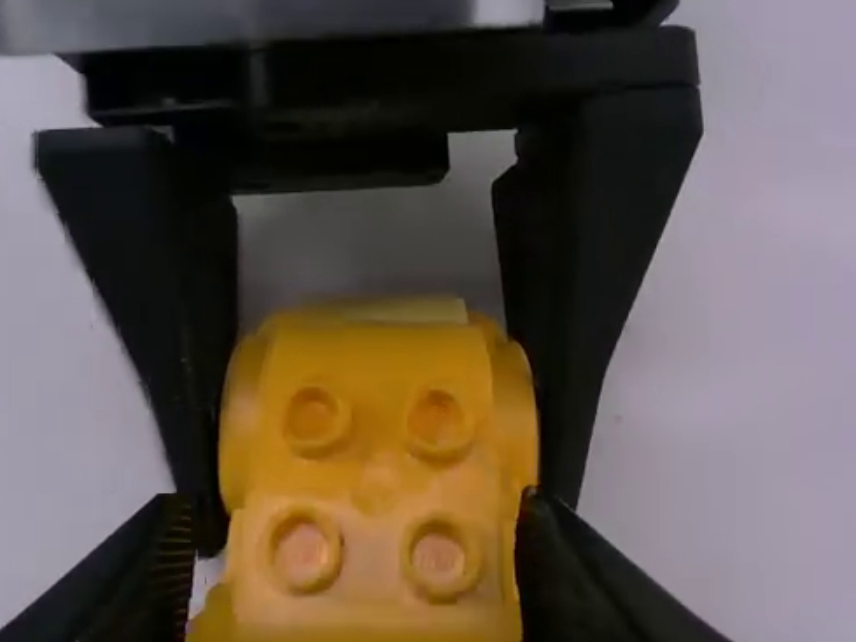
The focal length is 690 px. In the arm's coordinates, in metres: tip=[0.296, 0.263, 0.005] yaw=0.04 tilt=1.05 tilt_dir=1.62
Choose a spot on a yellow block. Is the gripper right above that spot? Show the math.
Yellow block: pixel (382, 434)
Spot straight below the gripper: (351, 528)
Error right in the picture ≈ 0.004 m
Error up in the picture ≈ 0.009 m
Picture right, in the arm's axes = (cos(yaw), sin(yaw)) = (cos(0.04), sin(0.04)) = (0.999, 0.040)
Picture up, in the arm's axes = (-sin(yaw), cos(yaw)) = (-0.040, 0.999)
Move = error right * picture right + error up * picture up = 0.004 * (0.999, 0.040) + 0.009 * (-0.040, 0.999) = (0.004, 0.009) m
Target = tip + move = (0.296, 0.263) + (0.004, 0.009) = (0.300, 0.272) m
Distance to move = sqrt(0.004^2 + 0.009^2) = 0.010 m
Lined up (within 0.02 m)? 0.010 < 0.02, so yes
